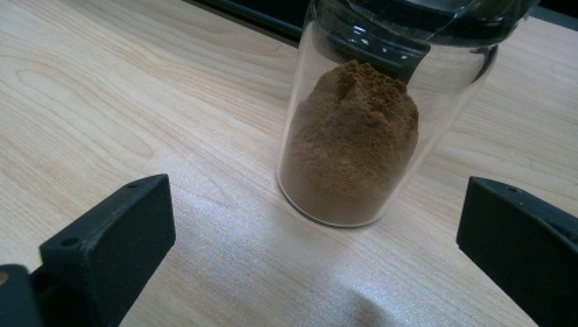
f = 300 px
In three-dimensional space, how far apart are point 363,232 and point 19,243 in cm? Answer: About 19.5 cm.
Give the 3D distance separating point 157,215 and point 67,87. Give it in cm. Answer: 22.5 cm or so.
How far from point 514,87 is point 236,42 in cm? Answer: They're about 34.4 cm apart.
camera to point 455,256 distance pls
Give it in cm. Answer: Looks like 19.2 cm.
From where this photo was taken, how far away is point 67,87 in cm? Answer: Close to 23.9 cm.
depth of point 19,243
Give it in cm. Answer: I'd say 15.6 cm.
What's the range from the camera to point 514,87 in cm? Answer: Roughly 36.6 cm from the viewpoint.
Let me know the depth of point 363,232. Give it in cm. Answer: Looks like 19.3 cm.
